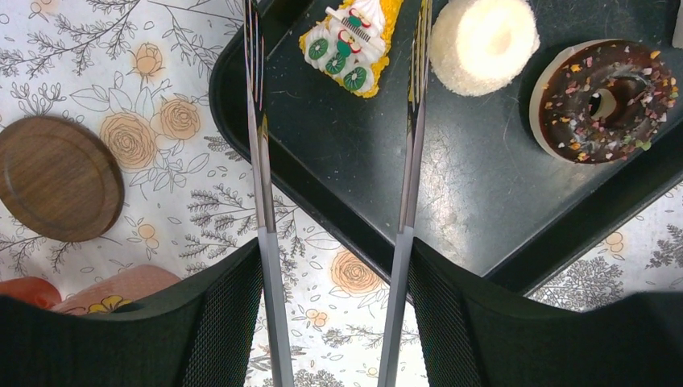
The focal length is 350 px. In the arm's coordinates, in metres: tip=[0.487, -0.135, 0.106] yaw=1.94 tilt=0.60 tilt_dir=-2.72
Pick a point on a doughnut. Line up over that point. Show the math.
Doughnut: pixel (606, 90)
Going straight down, the gripper lands at: (344, 189)
Gap right in the picture ≈ 0.151 m
Gap up in the picture ≈ 0.065 m
Picture right, in the arm's axes = (cos(yaw), sin(yaw)) = (cos(1.94), sin(1.94)) = (-0.361, 0.933)
Picture up, in the arm's axes = (-sin(yaw), cos(yaw)) = (-0.933, -0.361)
Move = gap right · picture right + gap up · picture up = 0.151 · (-0.361, 0.933) + 0.065 · (-0.933, -0.361) = (-0.115, 0.117) m
Goal = tip + move = (0.487, -0.135) + (-0.115, 0.117) = (0.372, -0.018) m
Length of the move = √((-0.115)² + 0.117²) = 0.164 m
Lined up to begin with (within 0.02 m)? 0.164 ≥ 0.02, so no
